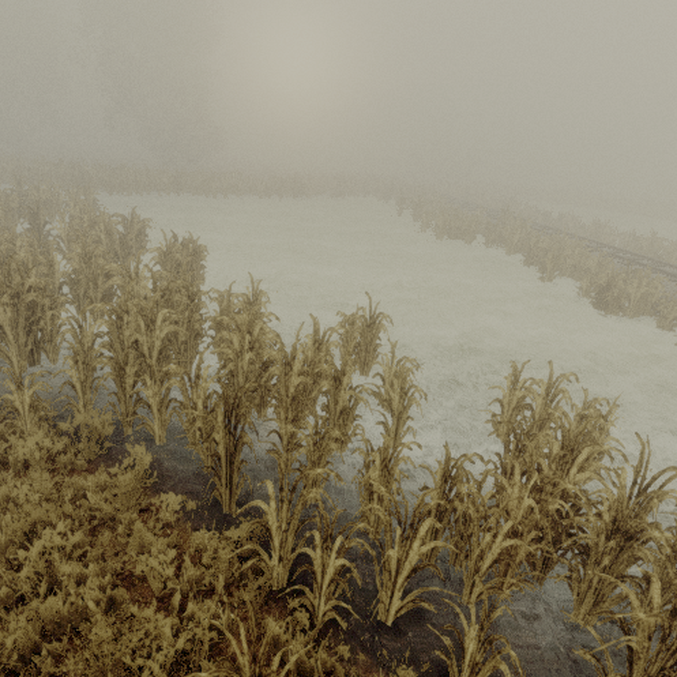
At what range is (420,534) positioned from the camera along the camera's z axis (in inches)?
156

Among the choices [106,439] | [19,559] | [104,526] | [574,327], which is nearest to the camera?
[19,559]

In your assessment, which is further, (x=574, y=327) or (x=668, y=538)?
(x=574, y=327)

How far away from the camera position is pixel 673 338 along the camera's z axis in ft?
46.2

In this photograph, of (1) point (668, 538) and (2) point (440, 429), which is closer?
(1) point (668, 538)

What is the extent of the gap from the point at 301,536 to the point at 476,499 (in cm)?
217

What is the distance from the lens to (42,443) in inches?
237

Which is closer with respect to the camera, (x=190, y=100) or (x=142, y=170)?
(x=142, y=170)

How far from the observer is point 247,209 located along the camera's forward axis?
2963 centimetres

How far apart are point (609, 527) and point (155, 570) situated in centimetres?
458

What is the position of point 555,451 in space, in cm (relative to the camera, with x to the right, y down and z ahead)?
(245, 127, 503)

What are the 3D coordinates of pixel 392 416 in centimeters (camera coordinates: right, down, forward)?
(85, 119, 688)

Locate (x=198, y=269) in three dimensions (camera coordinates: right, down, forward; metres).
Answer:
(-4.06, -2.04, 12.49)

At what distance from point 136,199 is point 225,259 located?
15.7 metres

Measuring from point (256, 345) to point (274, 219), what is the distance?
2109 cm

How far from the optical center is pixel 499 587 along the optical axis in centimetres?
448

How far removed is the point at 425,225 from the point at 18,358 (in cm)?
2258

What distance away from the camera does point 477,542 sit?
4.57 metres

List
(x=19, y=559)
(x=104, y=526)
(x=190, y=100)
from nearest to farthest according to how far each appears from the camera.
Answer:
(x=19, y=559), (x=104, y=526), (x=190, y=100)

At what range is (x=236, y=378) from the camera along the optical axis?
6922 mm

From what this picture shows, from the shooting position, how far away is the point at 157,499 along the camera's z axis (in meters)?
5.65
